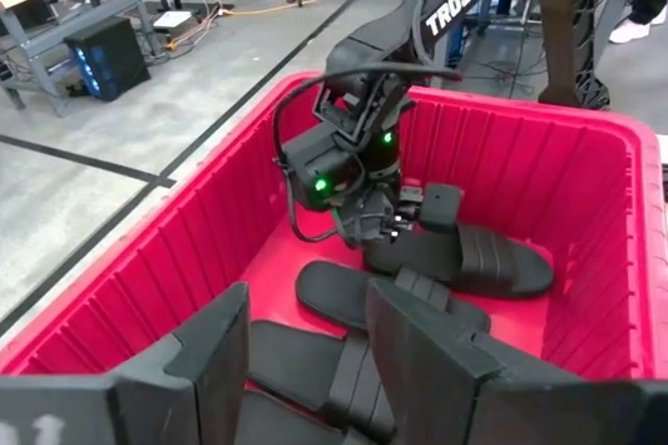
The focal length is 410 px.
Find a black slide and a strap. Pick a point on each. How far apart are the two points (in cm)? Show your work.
Black slide: at (470, 258), depth ≈ 51.4 cm
Strap: at (356, 406), depth ≈ 40.7 cm
Difference in the image plane ≈ 21.9 cm
Depth difference = 51.4 - 40.7 = 10.7 cm
Distance = √(difference in the image plane² + depth difference²) = √(21.9² + 10.7²) = 24.4 cm
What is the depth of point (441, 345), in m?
0.069
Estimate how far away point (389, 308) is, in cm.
8.9
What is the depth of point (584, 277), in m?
0.413
